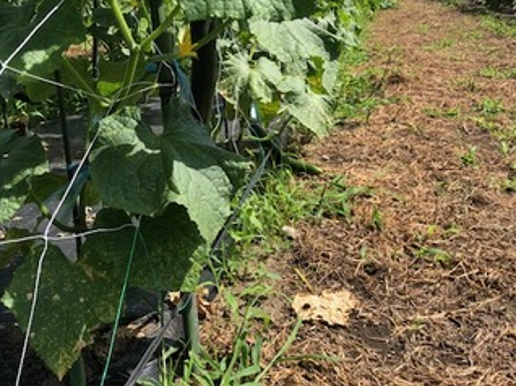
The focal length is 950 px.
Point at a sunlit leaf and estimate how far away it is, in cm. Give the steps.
Pixel: (164, 169)
Opposite edges: (96, 148), (234, 190)
Apparent size = √((234 - 96)² + (190 - 148)²) = 144 px
Actual size ≈ 16.2 cm
Distance = focal length × actual size / apparent size = 950 × 16.2 / 144 = 106.9 cm
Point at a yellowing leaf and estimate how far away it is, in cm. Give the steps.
Pixel: (325, 307)
Opposite edges: (292, 307), (357, 304)
Apparent size = √((357 - 292)² + (307 - 304)²) = 65 px
Actual size ≈ 10.2 cm
Distance = focal length × actual size / apparent size = 950 × 10.2 / 65 = 149.1 cm
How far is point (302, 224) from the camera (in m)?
1.795
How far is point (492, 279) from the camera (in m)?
1.568
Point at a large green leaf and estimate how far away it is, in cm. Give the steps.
Pixel: (101, 279)
Opposite edges: (20, 325), (195, 226)
Apparent size = √((195 - 20)² + (325 - 226)²) = 201 px
Actual size ≈ 23.7 cm
Distance = focal length × actual size / apparent size = 950 × 23.7 / 201 = 112.0 cm
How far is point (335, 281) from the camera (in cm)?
157.6
